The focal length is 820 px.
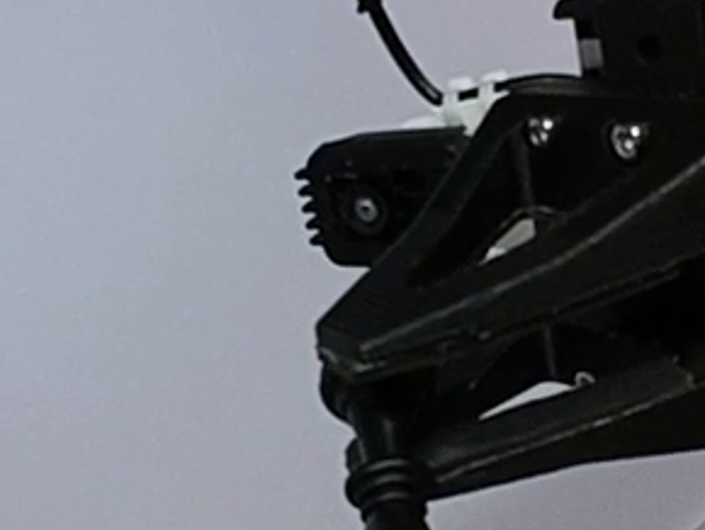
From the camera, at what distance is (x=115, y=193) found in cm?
62.8

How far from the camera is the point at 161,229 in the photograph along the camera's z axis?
63.4cm

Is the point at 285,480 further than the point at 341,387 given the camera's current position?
Yes

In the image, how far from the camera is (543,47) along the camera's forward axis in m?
0.75

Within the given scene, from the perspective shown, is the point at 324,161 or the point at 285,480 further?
the point at 285,480

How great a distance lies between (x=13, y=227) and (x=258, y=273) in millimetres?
199

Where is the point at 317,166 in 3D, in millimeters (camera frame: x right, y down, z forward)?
(-10, -27, 226)

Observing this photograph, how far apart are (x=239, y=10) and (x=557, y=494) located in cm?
50.3

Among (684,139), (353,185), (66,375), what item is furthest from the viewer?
(66,375)

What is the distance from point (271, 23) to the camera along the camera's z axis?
0.68 m

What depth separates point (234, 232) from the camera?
2.131ft

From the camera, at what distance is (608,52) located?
6.38 inches

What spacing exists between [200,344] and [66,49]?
0.26 metres

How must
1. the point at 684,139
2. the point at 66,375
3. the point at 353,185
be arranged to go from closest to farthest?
the point at 684,139, the point at 353,185, the point at 66,375

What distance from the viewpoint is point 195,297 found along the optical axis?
0.64 m

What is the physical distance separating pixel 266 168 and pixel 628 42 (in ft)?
1.71

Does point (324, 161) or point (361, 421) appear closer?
point (361, 421)

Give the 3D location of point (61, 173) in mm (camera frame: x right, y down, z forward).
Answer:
(-230, -68, 618)

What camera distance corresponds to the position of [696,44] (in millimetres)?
144

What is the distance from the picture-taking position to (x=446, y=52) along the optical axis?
72.0 cm

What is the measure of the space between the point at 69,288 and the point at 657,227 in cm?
55.8

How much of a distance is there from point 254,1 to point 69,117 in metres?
0.19

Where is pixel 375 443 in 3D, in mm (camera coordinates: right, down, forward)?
(3, 27, 124)
